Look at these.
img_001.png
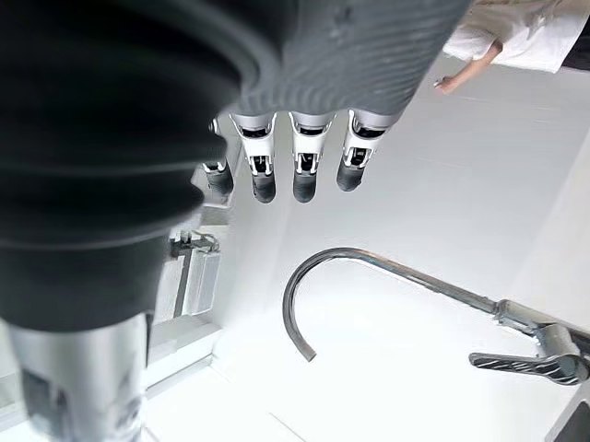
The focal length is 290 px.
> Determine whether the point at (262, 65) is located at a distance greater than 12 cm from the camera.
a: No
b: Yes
a: No
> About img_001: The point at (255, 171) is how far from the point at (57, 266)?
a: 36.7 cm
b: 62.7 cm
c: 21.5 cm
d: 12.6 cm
d: 12.6 cm
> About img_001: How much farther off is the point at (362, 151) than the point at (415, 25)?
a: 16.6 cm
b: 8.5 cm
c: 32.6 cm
b: 8.5 cm
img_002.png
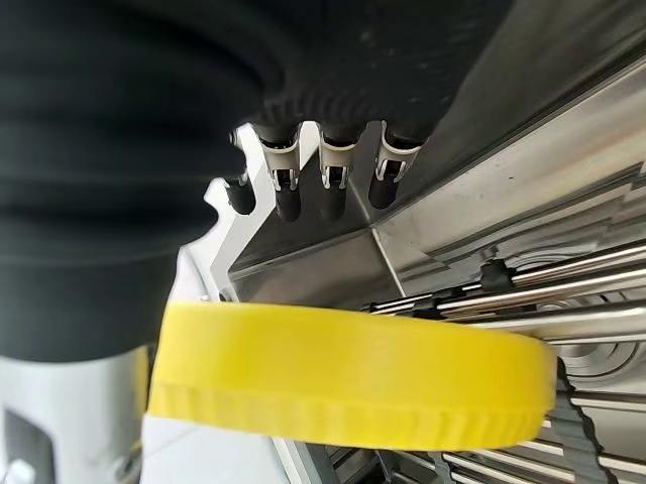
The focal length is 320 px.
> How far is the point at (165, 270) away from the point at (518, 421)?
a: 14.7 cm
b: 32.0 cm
a: 14.7 cm
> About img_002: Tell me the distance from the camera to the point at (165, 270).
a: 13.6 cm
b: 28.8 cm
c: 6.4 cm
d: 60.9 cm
c: 6.4 cm
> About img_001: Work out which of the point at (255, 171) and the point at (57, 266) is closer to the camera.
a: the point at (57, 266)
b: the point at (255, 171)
a: the point at (57, 266)
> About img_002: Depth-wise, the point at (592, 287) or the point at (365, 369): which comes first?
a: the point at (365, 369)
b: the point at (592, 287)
a: the point at (365, 369)
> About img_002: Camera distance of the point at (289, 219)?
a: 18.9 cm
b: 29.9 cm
a: 18.9 cm
